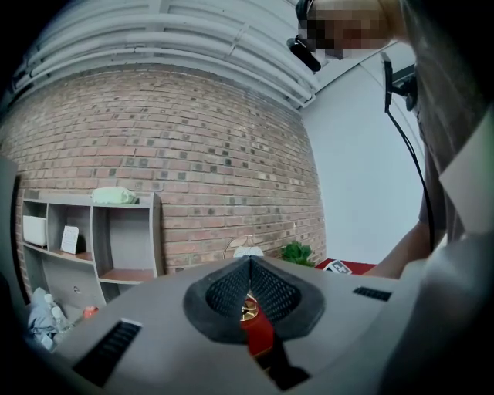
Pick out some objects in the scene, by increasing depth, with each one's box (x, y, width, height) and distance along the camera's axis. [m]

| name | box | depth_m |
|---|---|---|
| white sign card | [324, 260, 28, 15] | 0.274 |
| green plant | [282, 241, 32, 26] | 0.653 |

